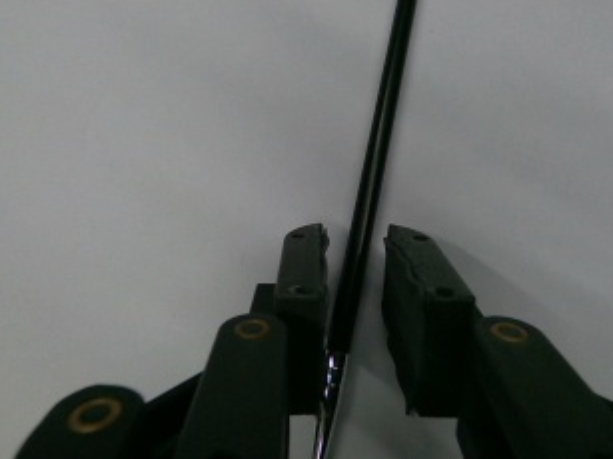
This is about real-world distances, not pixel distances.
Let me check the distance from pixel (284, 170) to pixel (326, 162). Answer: 0.01 m.
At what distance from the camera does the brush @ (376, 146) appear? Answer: 0.12 m.
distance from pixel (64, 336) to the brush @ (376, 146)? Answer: 0.10 m.
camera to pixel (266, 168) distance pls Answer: 0.12 m.
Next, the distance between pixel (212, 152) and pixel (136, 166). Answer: 0.02 m.
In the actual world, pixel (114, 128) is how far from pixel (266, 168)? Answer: 0.05 m.
